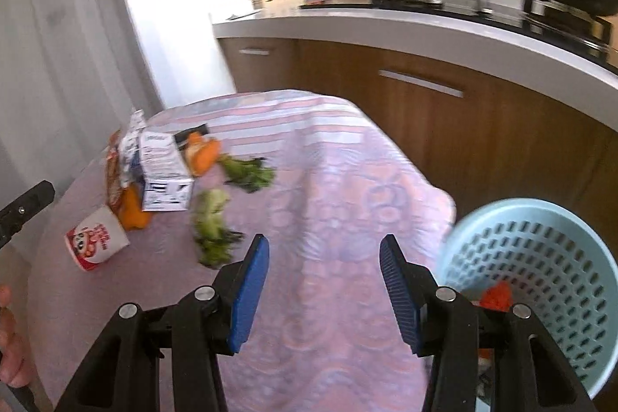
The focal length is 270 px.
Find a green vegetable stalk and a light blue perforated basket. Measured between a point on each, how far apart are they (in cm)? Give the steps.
Green vegetable stalk: pixel (248, 174), depth ≈ 27.2 cm
Light blue perforated basket: pixel (542, 275), depth ≈ 29.0 cm
Difference across the image ≈ 43.3 cm
Depth difference = 29.0 - 27.2 = 1.8 cm
Total distance = sqrt(difference across the image^2 + depth difference^2) = sqrt(43.3^2 + 1.8^2) = 43.3 cm
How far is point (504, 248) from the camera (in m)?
0.313
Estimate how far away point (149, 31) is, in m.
0.574
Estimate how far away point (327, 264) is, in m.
0.206
